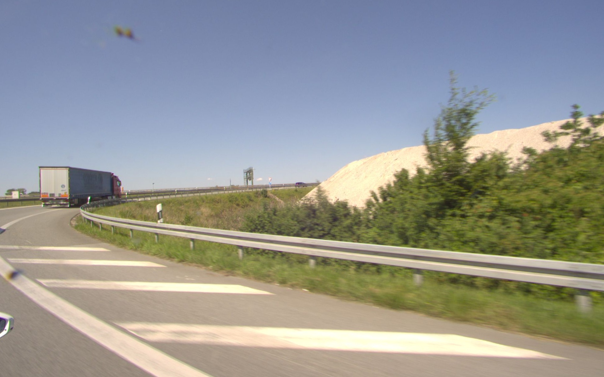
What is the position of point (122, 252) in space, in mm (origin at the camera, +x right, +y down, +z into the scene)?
(-4984, 1714, 8814)

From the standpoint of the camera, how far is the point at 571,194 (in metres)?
7.28

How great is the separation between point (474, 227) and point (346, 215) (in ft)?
10.9

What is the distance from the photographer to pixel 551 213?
739cm

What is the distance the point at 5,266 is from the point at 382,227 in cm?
874

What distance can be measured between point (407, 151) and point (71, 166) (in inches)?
1417

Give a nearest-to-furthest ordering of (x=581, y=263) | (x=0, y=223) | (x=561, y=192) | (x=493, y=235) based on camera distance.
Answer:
(x=581, y=263) < (x=493, y=235) < (x=561, y=192) < (x=0, y=223)

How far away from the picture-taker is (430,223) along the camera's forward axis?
7.89 m

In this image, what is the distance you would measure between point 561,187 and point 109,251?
11728 millimetres

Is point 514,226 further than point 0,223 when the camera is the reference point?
No

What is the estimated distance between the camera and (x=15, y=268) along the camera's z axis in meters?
6.71

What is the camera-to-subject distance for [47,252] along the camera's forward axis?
28.6 ft

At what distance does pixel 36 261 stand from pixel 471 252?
9.96m

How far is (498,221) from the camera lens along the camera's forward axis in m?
7.11

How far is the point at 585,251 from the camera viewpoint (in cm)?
637

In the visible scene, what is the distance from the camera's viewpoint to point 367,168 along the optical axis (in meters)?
40.5

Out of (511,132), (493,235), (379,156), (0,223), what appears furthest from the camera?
(379,156)

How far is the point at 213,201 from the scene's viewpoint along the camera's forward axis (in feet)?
209

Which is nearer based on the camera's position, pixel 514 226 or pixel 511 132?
pixel 514 226

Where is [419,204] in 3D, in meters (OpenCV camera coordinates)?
(3.05, 0.40, 8.38)

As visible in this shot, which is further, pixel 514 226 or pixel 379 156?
pixel 379 156

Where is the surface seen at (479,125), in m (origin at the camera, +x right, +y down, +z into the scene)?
(4.29, -1.47, 7.83)

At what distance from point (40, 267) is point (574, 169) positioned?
42.4ft
